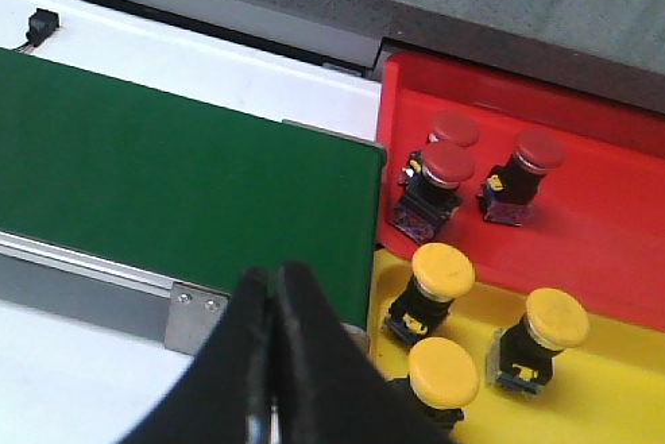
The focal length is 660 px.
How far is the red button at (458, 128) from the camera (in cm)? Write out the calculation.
Actual span ≈ 3.4 cm
Edges: (432, 121), (477, 134)
Span in the image = √((477 − 432)² + (134 − 121)²) = 47 px
Depth = focal length × actual span / span in the image = 660 × 3.4 / 47 = 47.7 cm
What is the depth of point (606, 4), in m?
0.645
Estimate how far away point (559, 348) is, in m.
0.380
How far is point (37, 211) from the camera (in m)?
0.382
